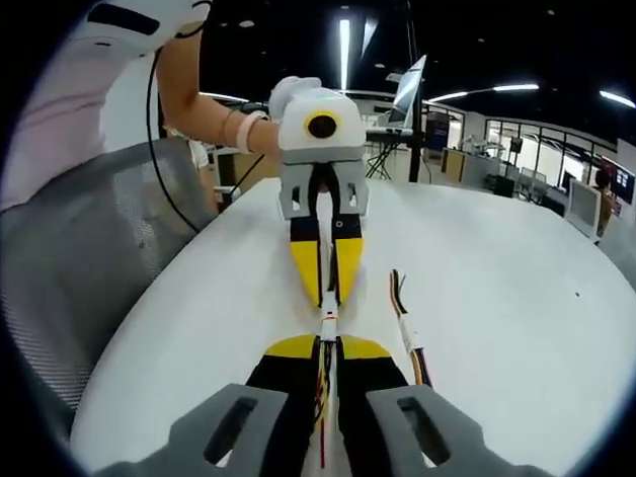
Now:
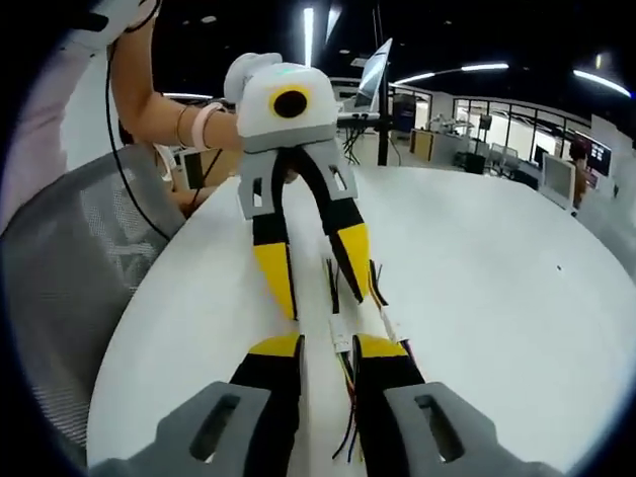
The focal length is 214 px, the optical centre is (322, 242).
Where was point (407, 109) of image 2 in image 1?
[440, 128]
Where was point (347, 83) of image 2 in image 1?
[382, 98]
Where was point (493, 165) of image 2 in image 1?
[522, 189]
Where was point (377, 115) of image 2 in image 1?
[410, 132]
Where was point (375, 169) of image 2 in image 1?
[405, 185]
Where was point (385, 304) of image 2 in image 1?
[404, 312]
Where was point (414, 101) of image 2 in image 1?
[447, 120]
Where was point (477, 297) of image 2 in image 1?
[494, 314]
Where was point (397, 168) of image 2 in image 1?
[427, 186]
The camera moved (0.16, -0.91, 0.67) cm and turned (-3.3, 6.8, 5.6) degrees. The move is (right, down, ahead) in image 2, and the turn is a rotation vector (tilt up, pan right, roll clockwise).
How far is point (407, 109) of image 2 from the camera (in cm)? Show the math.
Same point in image 1: (440, 128)
Lens distortion: too large to triangulate
Estimated depth ≈ 467.8 cm
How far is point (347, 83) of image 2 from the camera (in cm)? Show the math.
Same point in image 1: (382, 98)
Lens distortion: too large to triangulate
Estimated depth ≈ 487.8 cm
